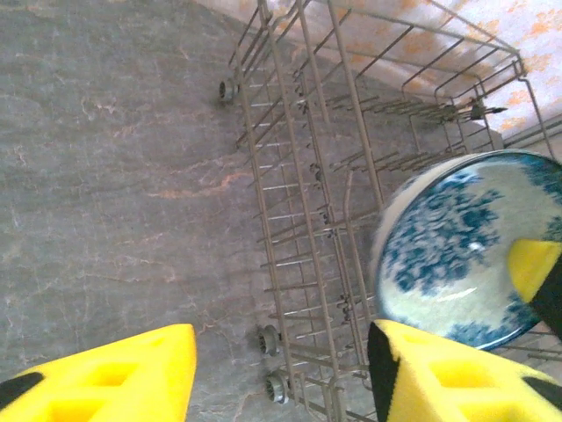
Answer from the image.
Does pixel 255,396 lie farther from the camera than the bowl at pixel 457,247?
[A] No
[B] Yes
B
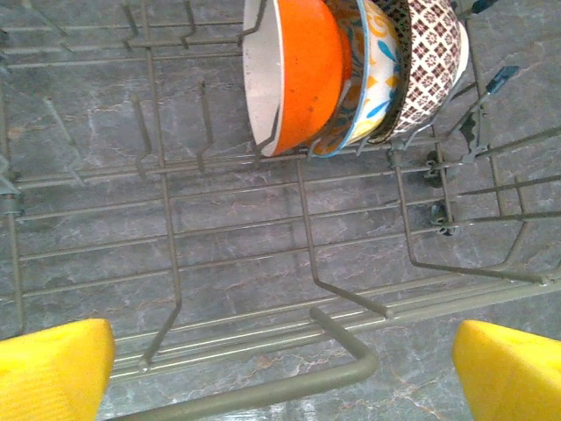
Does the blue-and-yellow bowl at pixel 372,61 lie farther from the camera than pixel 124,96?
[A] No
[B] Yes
A
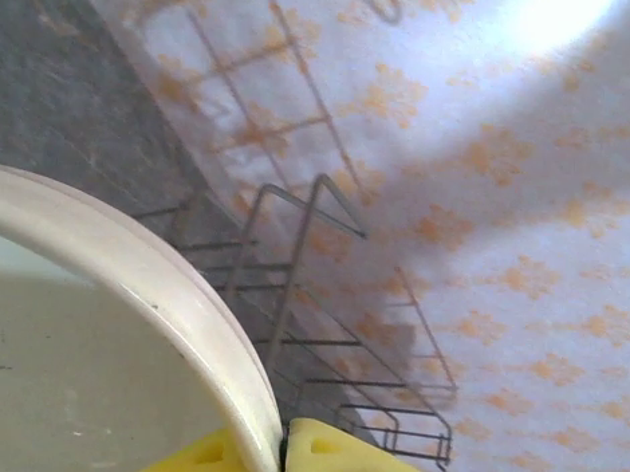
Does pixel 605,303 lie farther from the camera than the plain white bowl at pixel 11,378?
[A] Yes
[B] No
A
